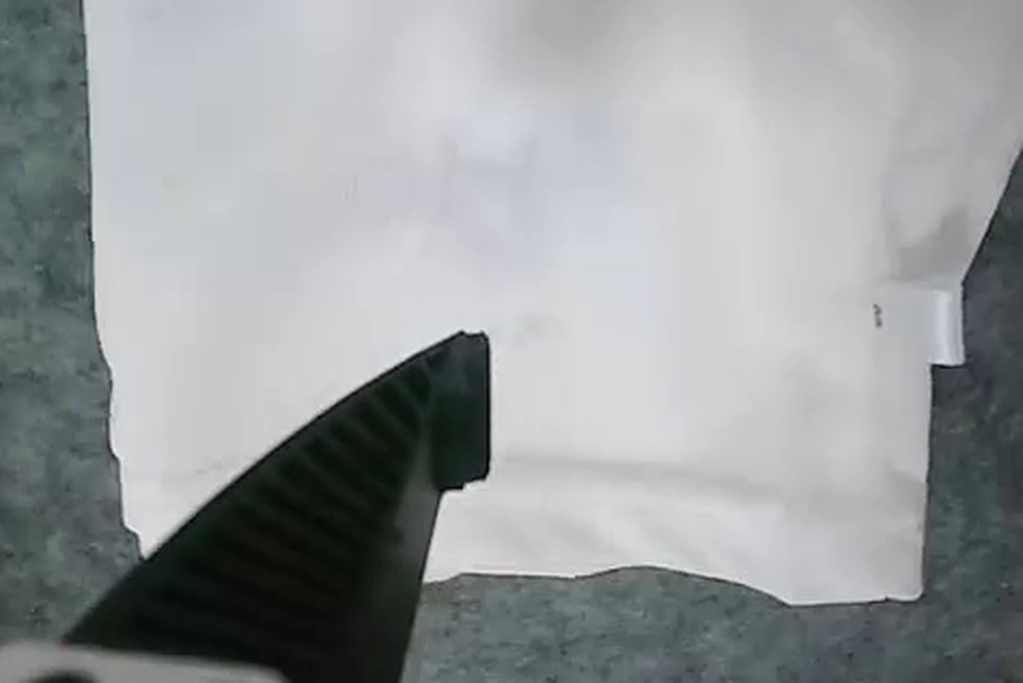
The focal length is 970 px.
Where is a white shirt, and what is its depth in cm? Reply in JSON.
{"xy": [498, 80], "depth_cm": 16.2}
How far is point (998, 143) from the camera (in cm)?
16.5
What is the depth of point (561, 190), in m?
0.17
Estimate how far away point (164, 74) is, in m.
0.17
